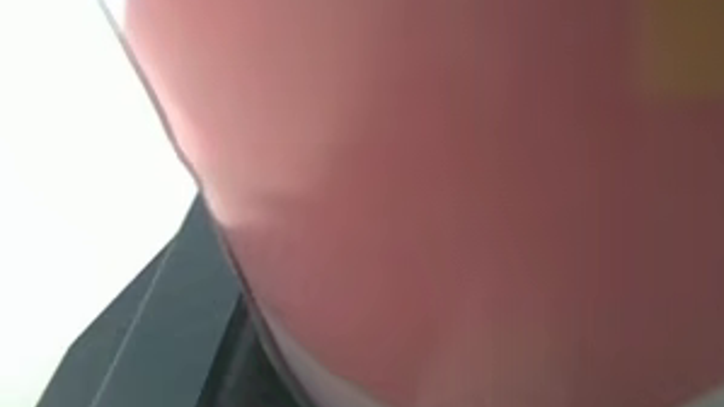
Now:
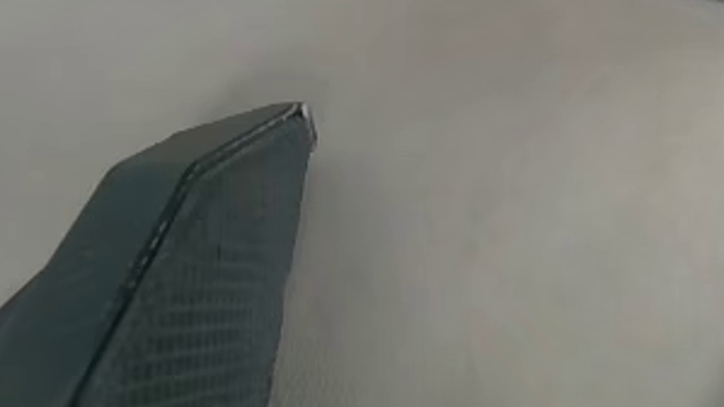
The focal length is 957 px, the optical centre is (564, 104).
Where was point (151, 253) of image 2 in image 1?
on the gripper
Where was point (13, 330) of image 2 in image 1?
on the gripper
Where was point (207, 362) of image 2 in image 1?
on the gripper
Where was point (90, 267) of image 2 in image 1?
on the gripper
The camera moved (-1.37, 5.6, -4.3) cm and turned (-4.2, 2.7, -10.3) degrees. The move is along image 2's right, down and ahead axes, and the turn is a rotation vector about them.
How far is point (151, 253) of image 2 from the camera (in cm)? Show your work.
In image 1: it moves with the camera, so can't triangulate
Estimated depth ≈ 6.5 cm
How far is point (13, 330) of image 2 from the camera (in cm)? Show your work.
In image 1: it moves with the camera, so can't triangulate
Estimated depth ≈ 6.0 cm
